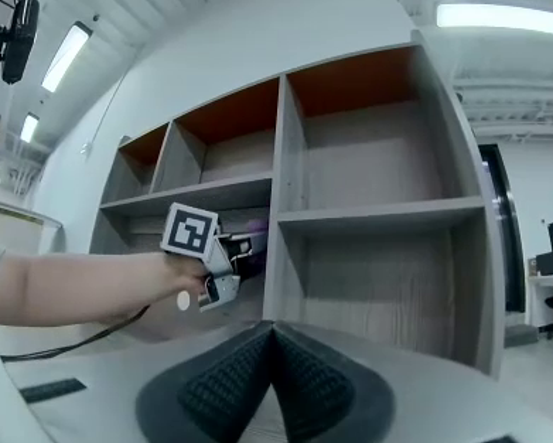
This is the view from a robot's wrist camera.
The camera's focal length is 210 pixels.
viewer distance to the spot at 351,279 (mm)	340
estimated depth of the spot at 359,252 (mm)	345
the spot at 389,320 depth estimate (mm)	300
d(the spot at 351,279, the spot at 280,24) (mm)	911
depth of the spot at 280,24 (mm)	637
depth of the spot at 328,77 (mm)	346
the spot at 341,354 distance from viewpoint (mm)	73
